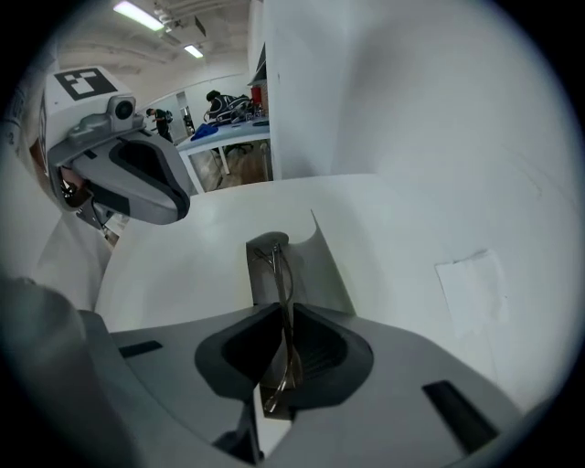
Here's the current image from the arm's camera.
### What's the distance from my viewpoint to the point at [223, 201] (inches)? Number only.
8.9

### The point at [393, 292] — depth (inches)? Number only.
5.2

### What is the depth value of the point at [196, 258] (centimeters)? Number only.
15.6

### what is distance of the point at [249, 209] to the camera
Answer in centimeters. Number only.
21.1

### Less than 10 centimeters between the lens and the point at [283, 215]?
no

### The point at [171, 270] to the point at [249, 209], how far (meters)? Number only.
0.142

